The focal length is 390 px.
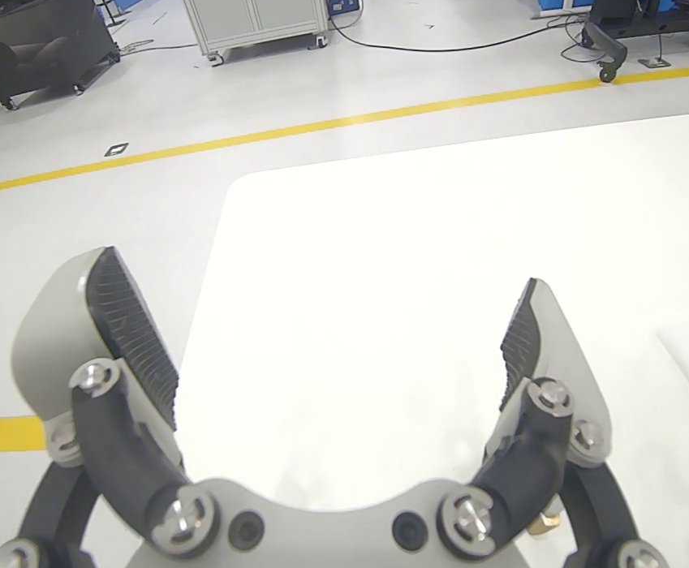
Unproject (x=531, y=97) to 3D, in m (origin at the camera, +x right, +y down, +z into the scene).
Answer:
(0.913, -0.904, 1.827)

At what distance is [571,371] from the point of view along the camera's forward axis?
0.099 metres

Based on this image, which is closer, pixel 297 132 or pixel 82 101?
pixel 297 132

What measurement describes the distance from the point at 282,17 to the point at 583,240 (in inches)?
124.26

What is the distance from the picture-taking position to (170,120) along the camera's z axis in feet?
7.508

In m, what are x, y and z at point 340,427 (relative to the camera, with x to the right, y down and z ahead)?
(-0.003, 0.096, 0.263)

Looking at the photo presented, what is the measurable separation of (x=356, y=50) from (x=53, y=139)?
6.997ft

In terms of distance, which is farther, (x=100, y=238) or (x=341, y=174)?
(x=100, y=238)

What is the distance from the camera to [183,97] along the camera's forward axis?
2.507 m

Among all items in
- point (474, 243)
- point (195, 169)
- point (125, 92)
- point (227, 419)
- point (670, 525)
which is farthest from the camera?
point (125, 92)

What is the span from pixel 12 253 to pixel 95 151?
0.841 m

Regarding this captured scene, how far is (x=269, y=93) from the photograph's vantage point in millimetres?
2351

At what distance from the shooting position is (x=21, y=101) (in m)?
3.092

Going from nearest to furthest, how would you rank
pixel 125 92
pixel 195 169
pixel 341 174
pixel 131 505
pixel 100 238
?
pixel 131 505 < pixel 341 174 < pixel 100 238 < pixel 195 169 < pixel 125 92

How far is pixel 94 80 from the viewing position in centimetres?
310.1

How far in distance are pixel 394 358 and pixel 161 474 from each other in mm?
229

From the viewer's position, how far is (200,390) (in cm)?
29.5

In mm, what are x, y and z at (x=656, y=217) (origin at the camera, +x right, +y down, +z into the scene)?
(271, -57, 328)

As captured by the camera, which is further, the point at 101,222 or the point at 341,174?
the point at 101,222

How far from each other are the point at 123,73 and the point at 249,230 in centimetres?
366.1

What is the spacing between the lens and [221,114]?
7.332 ft

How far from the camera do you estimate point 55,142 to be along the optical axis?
2363 millimetres

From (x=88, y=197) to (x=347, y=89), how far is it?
152.4 cm
